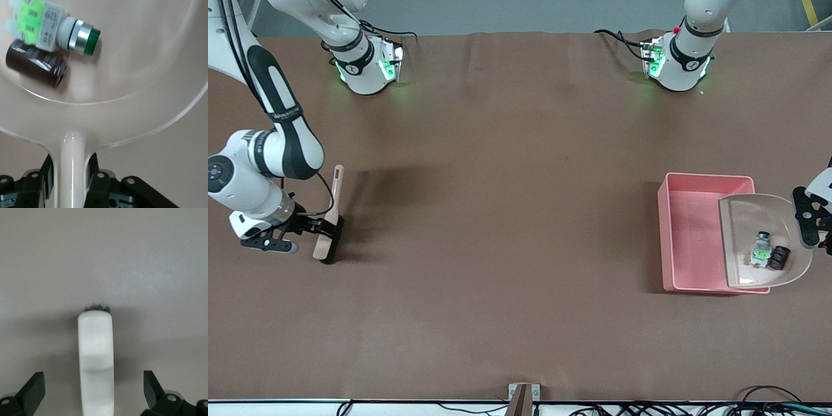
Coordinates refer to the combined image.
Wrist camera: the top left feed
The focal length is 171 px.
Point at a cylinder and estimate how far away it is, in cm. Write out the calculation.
Location: (37, 64)
Endpoints: (7, 51), (63, 74)
Size in the image = √((63 - 7)² + (74 - 51)²) = 61 px
True size ≈ 6.0 cm
Distance = focal length × true size / size in the image = 171 × 6.0 / 61 = 16.8 cm
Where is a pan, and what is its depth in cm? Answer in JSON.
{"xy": [138, 63], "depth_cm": 18.1}
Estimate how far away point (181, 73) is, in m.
0.152
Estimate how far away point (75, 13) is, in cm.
17.4
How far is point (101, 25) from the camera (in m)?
0.177
